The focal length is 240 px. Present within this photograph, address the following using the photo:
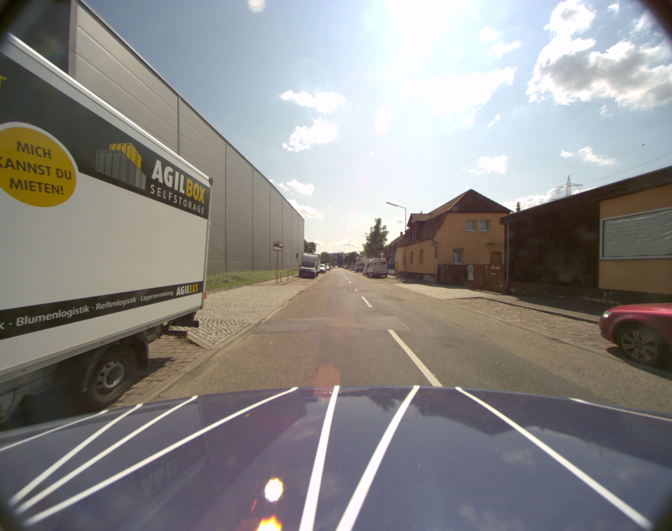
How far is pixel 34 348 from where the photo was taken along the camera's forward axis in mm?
1854

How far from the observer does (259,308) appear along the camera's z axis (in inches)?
365

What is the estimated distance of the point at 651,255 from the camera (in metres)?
6.64

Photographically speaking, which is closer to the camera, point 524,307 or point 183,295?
point 183,295

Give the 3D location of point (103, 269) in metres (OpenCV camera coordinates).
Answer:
(-2.37, 0.01, 2.39)

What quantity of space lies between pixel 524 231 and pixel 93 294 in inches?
567

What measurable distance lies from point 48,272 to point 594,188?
42.1 ft

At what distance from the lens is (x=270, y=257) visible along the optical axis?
1105 inches

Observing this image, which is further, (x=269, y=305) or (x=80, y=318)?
(x=269, y=305)

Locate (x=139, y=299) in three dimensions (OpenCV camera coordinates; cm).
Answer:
(-243, 39, 290)

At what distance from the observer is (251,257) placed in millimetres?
22639

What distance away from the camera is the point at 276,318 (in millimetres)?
7799

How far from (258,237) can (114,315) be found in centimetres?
2279

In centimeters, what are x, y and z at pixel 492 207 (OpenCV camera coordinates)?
(1341, -521, 2035)

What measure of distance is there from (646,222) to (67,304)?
40.9 ft

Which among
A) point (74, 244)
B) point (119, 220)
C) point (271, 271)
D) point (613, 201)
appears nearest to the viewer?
point (74, 244)

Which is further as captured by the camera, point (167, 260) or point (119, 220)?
point (167, 260)

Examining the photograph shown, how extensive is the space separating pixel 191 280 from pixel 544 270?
1284cm

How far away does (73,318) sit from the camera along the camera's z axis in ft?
7.03

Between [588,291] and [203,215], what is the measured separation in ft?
39.8

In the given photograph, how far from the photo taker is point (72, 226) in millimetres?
2083

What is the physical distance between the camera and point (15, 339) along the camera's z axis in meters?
1.74

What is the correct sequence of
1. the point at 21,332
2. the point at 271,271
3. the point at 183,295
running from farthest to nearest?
the point at 271,271, the point at 183,295, the point at 21,332
